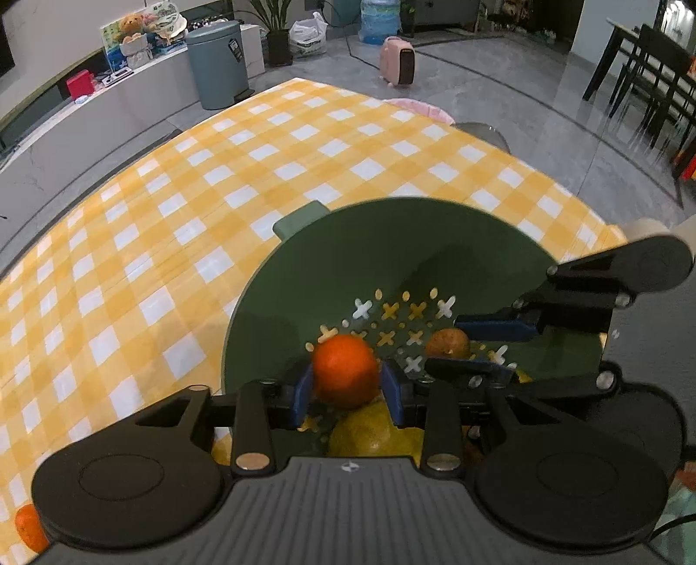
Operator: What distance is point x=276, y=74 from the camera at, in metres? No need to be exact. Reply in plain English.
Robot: From the viewpoint of this photo, point x=276, y=74 is 1.45 meters away.
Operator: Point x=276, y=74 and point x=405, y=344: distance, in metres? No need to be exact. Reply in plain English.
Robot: The distance separating point x=276, y=74 and point x=405, y=344 is roughly 1.79 meters.
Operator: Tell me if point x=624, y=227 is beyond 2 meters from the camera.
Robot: no
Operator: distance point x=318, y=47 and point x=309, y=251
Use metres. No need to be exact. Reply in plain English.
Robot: Point x=318, y=47 and point x=309, y=251 sit about 2.03 meters from each other.
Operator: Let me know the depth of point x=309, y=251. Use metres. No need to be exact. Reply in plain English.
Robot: The camera is separated from point x=309, y=251 by 0.18 meters.
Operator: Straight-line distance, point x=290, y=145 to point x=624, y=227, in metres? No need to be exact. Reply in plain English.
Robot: Point x=290, y=145 and point x=624, y=227 are 1.24 meters apart.
